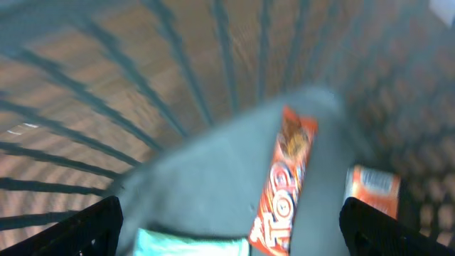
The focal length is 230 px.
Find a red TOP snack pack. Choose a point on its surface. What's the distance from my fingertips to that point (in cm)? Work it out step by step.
Where the fingertips would meet: pixel (226, 210), depth ≈ 9.5 cm
Red TOP snack pack: pixel (269, 237), depth ≈ 26.3 cm
Ahead = object depth - fingertip depth = 26.3 - 9.5 = 16.8 cm
Right of the fingertips ≈ 4.7 cm
Down from the fingertips ≈ 9.1 cm
Distance = √(ahead² + right² + down²) = √(16.8² + 4.7² + 9.1²) = 19.7 cm
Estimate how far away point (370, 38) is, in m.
0.237
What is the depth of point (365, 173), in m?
0.269
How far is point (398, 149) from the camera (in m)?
0.271
